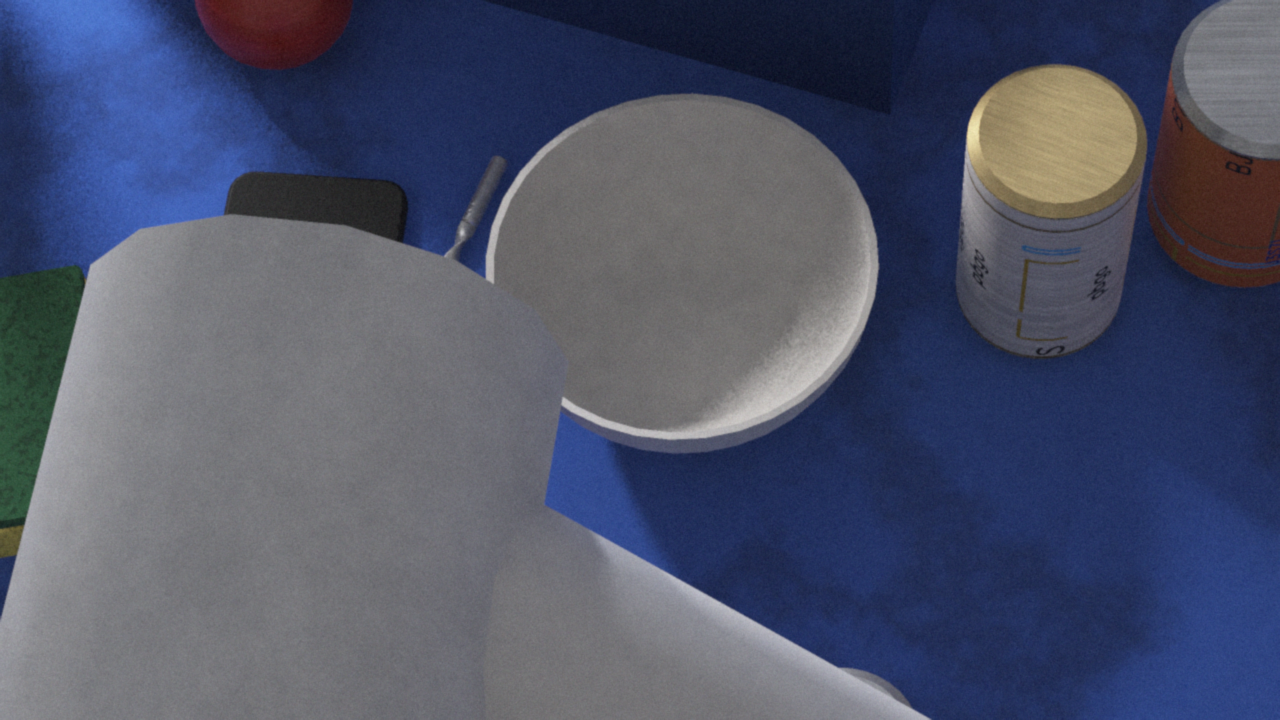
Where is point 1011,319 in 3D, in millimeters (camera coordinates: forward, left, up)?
(1217, -145, 16)

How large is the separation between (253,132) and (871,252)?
0.280 meters

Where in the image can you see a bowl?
[689,268]

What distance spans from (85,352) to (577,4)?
2.251 ft

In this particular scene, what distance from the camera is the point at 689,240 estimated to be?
127.1 centimetres

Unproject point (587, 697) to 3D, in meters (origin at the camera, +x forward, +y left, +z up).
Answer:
(0.633, 0.011, -0.068)

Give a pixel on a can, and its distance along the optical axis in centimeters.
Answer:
(1048, 209), 113.9 centimeters

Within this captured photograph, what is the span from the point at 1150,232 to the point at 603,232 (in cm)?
22.2

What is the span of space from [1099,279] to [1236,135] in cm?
7.7

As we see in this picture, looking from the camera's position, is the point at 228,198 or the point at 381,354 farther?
the point at 228,198

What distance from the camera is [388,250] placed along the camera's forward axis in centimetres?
63.4

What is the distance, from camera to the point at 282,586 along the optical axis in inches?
23.57

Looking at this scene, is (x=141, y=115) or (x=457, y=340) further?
(x=141, y=115)

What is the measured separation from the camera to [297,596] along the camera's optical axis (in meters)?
0.599

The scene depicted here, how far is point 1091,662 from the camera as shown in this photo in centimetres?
118.7

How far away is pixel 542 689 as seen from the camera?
629 millimetres

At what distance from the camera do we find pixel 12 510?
120.4cm

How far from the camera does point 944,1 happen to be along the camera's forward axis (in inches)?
52.11

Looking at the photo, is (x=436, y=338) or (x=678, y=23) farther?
(x=678, y=23)
